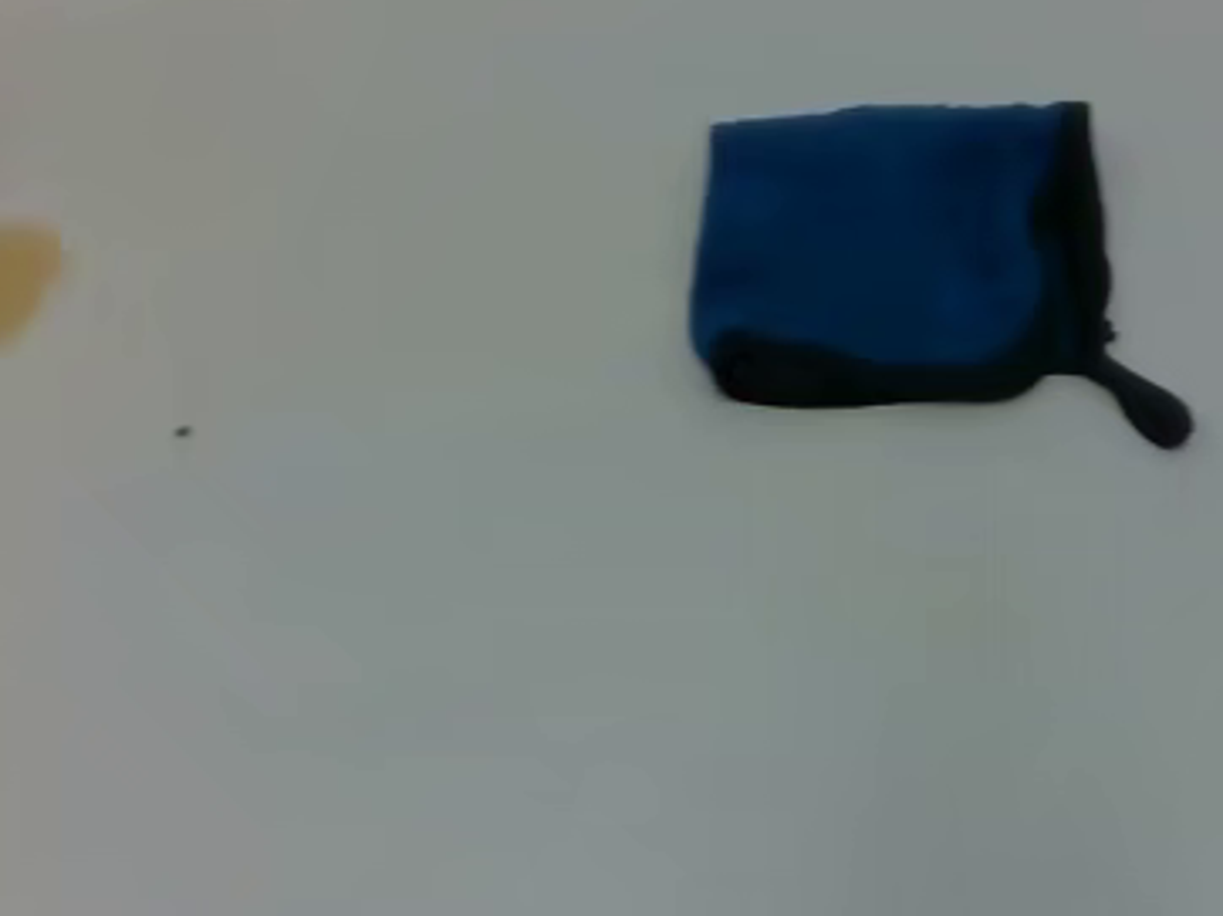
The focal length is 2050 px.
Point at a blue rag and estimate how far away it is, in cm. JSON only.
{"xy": [893, 255], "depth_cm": 62.3}
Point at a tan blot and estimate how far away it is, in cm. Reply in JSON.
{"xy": [1, 272], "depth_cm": 62.6}
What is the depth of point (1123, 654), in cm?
55.7
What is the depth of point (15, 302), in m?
0.620
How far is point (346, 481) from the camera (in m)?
0.585
